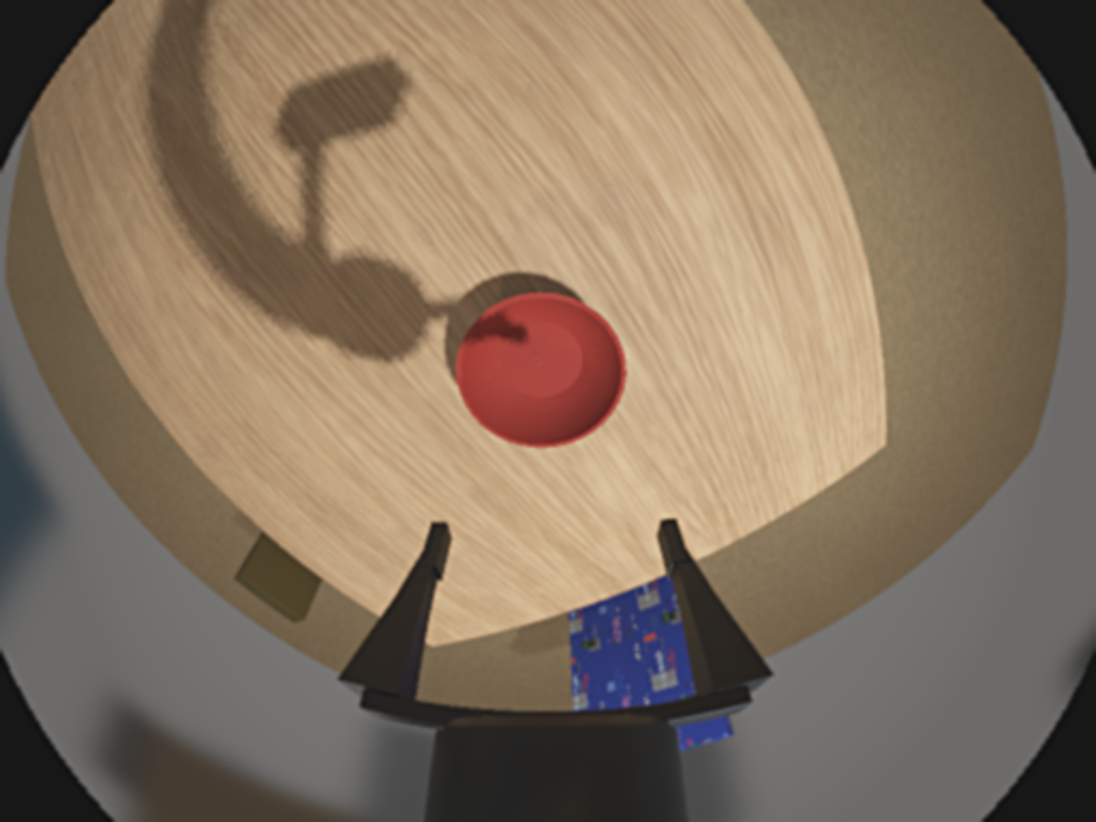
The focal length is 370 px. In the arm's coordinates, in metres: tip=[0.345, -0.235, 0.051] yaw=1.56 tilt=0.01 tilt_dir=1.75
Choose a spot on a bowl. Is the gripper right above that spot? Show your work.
Bowl: at (540, 371)
Where the gripper would land: (550, 373)
Gap right in the picture ~ -0.006 m
Gap up in the picture ~ 0.002 m
Picture right, in the arm's axes = (cos(yaw), sin(yaw)) = (cos(1.56), sin(1.56)) = (0.011, 1.000)
Picture up, in the arm's axes = (-sin(yaw), cos(yaw)) = (-1.000, 0.011)
Move = gap right * picture right + gap up * picture up = -0.006 * (0.011, 1.000) + 0.002 * (-1.000, 0.011) = (-0.002, -0.006) m
New position = tip + move = (0.345, -0.235) + (-0.002, -0.006) = (0.343, -0.241) m
Length of the move = sqrt((-0.002)**2 + (-0.006)**2) = 0.006 m
Lined up (within 0.02 m)? 0.006 < 0.02, so yes
